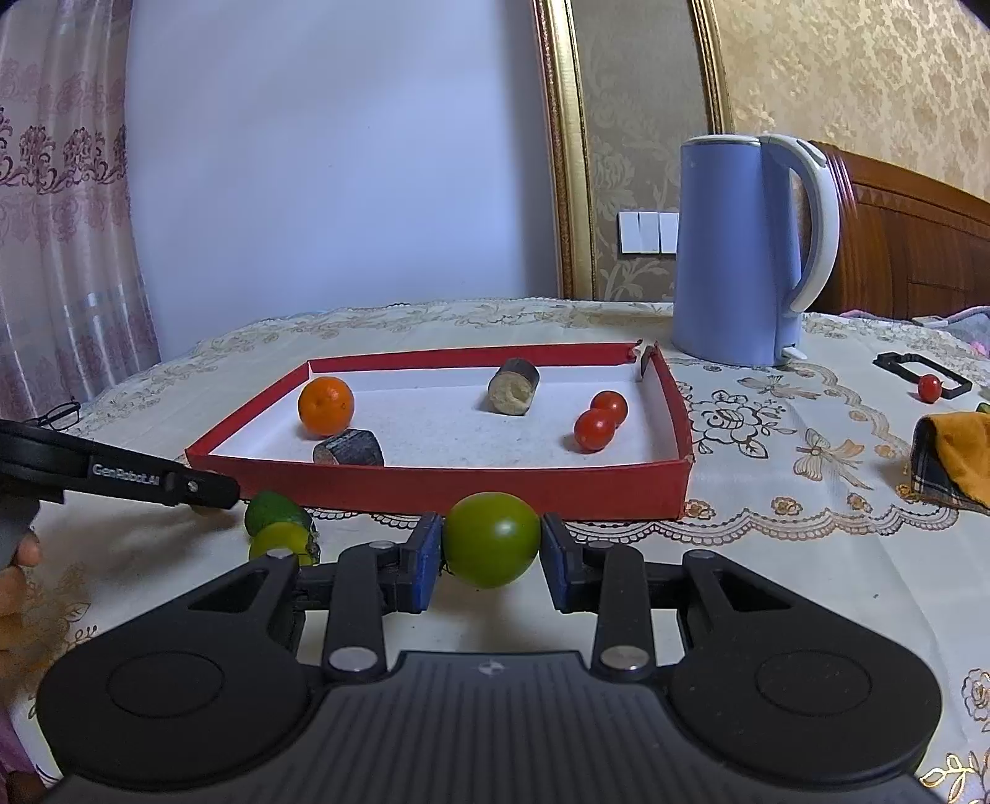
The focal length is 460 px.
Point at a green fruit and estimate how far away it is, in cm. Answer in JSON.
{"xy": [489, 531], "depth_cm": 13.2}
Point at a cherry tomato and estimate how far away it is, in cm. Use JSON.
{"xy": [596, 425], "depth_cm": 28.7}
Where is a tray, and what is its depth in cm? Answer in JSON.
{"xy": [445, 448], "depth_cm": 31.9}
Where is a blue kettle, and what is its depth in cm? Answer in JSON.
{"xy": [744, 289], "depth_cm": 39.0}
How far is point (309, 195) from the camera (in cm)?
100.6
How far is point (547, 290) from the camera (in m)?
1.074
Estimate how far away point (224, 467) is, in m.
0.260
